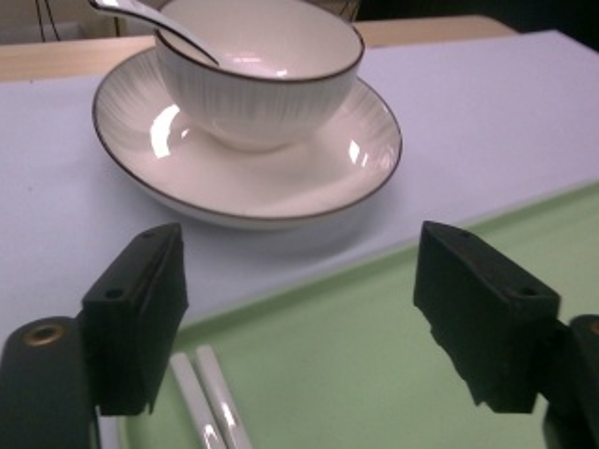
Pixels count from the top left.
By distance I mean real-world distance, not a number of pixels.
Input: For the log: distance between point column 547, row 204 and point column 111, row 339?
Output: 0.278m
Input: Work out how far point column 240, row 90 is from point column 407, row 343.
Output: 0.137m
Input: Tell me the distance between point column 266, row 375 and point column 502, row 193.
Output: 0.212m
Input: Depth of point column 266, row 375 from the viewer?
Output: 0.160m
Input: what depth is point column 467, row 431 at
Output: 0.166m
Input: Compare the depth of point column 407, row 343 and point column 547, row 204. Which is farther?
Output: point column 547, row 204
